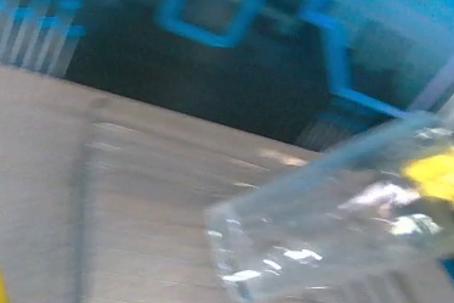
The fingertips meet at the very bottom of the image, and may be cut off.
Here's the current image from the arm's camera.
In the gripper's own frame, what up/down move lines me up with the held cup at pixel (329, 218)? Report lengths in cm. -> down by 11.1 cm
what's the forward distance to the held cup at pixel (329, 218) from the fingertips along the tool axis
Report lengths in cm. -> 16.2 cm
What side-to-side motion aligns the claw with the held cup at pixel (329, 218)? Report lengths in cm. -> right by 5.5 cm
